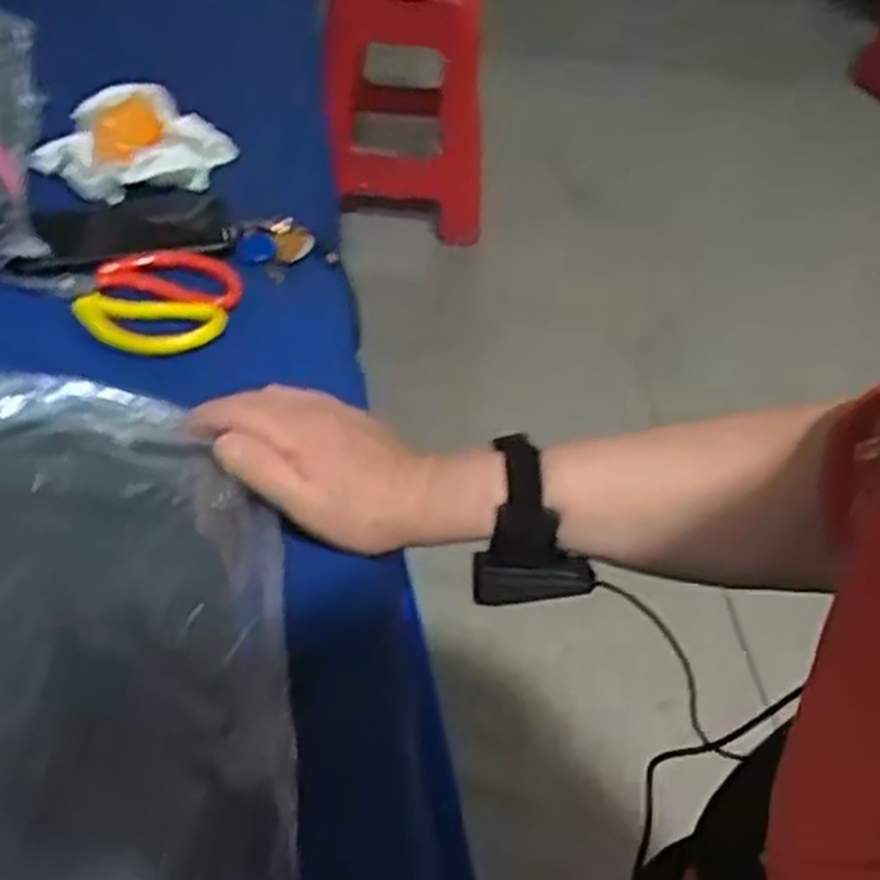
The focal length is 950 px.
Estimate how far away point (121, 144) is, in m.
0.757
